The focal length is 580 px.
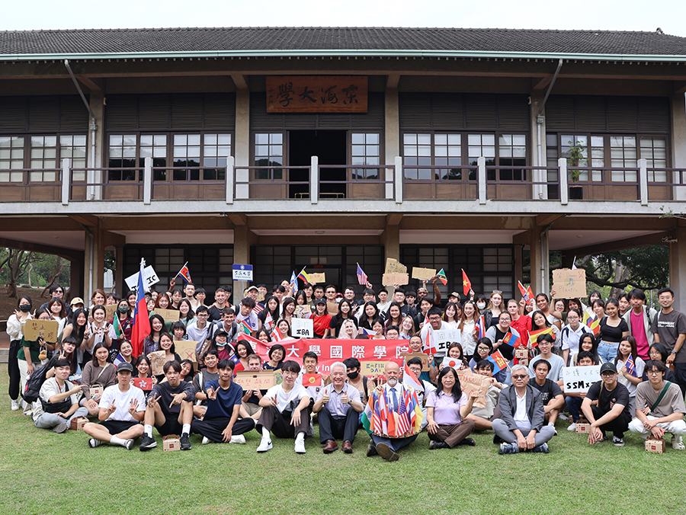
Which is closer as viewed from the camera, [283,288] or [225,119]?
[283,288]

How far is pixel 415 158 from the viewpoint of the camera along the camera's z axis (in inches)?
634

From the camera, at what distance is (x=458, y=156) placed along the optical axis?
53.3 feet

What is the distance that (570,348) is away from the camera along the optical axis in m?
8.08

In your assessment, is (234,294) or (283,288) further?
(234,294)

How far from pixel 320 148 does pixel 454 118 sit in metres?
5.30

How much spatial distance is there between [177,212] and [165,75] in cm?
380

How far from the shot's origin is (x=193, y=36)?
17.7 meters

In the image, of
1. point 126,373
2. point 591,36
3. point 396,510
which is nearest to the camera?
point 396,510

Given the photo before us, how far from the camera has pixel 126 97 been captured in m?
16.2

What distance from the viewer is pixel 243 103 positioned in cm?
1591

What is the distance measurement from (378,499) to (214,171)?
41.3 feet

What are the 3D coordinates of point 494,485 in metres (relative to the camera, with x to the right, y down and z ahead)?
(1.37, 2.07, 5.23)

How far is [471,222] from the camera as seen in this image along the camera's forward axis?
618 inches

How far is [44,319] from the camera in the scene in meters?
8.40

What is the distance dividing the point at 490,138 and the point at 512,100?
1.20 metres

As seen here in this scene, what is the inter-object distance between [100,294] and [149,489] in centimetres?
545

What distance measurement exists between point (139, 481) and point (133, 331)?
3349 millimetres

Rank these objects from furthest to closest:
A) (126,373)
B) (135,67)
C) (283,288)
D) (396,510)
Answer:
(135,67) > (283,288) > (126,373) > (396,510)

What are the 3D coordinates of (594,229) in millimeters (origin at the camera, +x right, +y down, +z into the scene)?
(6962, -771, 16016)

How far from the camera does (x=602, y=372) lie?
6684mm

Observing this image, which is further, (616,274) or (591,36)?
(616,274)

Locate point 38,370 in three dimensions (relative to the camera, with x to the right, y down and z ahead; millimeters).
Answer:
(-4136, 1537, 7848)
